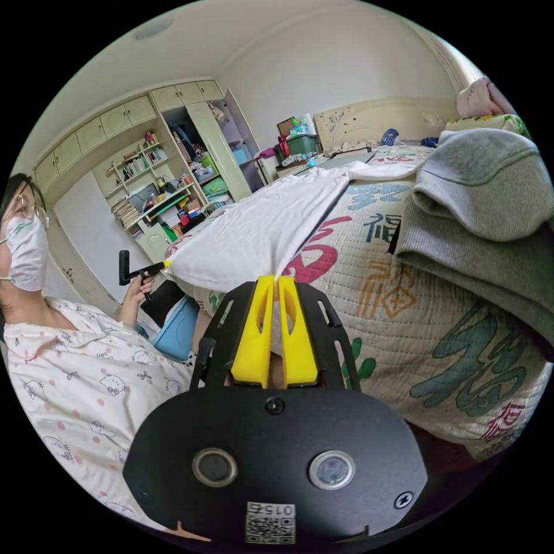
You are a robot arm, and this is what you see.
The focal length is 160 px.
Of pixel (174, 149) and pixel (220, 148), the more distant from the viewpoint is pixel (220, 148).
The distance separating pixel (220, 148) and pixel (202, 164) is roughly 0.6 metres.
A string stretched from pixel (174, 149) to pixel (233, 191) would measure 1.8 metres.
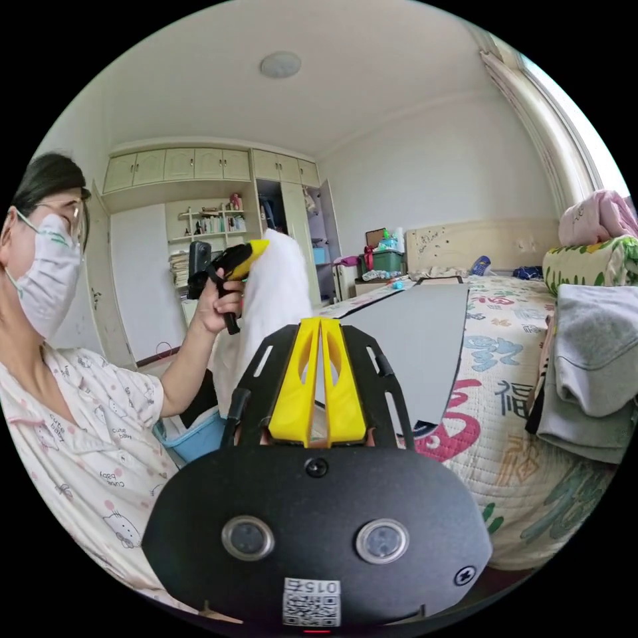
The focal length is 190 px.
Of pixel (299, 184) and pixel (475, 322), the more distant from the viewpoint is pixel (299, 184).
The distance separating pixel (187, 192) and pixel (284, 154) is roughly 2.4 metres.
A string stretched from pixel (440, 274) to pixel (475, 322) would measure 2.2 metres.
